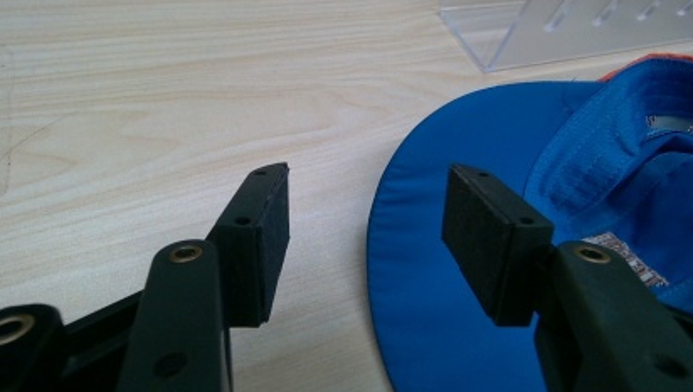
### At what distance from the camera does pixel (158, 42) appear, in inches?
7.8

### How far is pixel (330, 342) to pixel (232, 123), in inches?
4.3

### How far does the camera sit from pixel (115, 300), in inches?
5.1

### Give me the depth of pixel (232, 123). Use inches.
7.0

